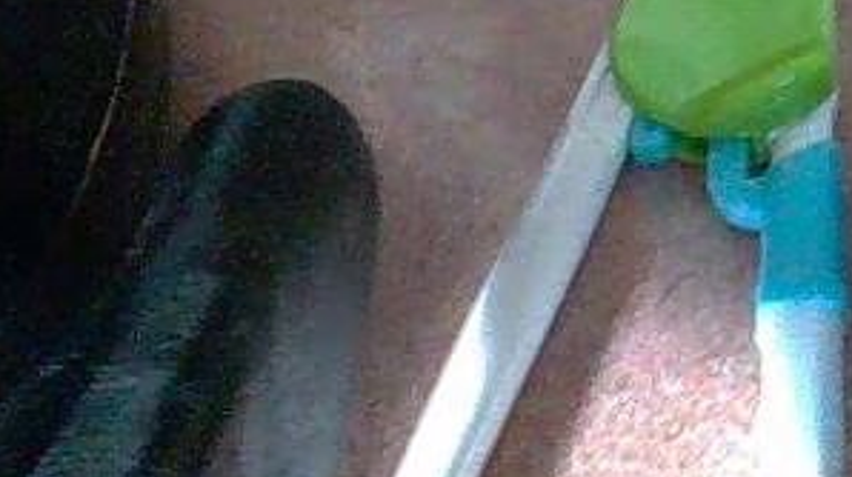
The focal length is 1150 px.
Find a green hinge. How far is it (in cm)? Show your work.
Location: (724, 38)
Edges: (610, 47), (836, 47)
Span in the image = 836 - 610 = 226 px
Actual span ≈ 2.1 cm
Depth = focal length · actual span / span in the image = 1150 · 2.1 / 226 = 10.7 cm
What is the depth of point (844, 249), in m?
0.10
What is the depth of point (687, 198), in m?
0.11
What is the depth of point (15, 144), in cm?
9.4
